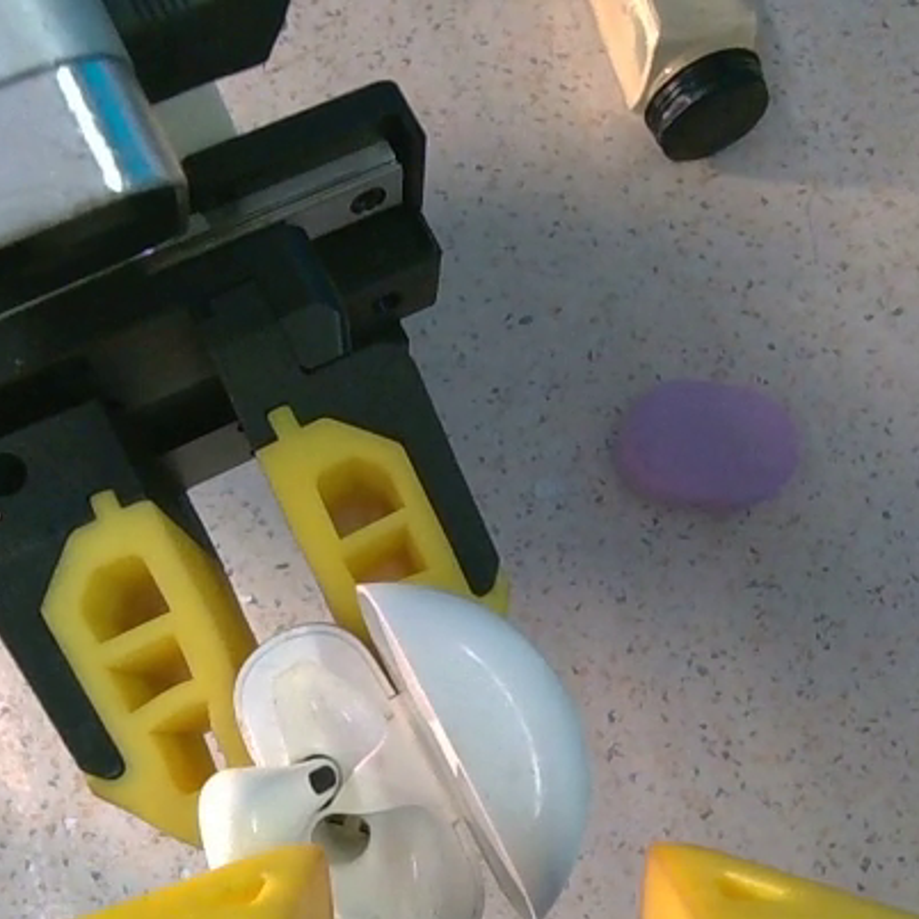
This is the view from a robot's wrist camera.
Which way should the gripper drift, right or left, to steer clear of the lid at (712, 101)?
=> Left.
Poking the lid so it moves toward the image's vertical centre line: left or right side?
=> Right.
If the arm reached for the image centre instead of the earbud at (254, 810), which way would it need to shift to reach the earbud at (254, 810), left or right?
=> Left.
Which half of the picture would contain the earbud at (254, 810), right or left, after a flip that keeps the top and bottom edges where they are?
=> Right.
